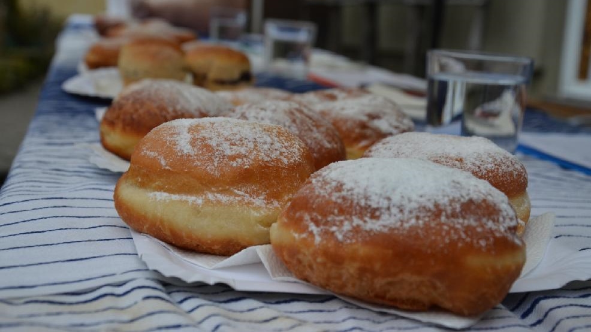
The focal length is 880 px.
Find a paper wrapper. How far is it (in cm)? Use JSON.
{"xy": [282, 278], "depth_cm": 35.9}
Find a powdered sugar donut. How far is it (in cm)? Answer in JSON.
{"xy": [402, 235], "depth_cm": 33.5}
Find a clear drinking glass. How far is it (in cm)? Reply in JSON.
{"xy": [478, 93], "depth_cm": 62.3}
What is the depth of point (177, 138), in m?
0.405
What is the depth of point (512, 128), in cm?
61.1
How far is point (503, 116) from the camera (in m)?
0.616
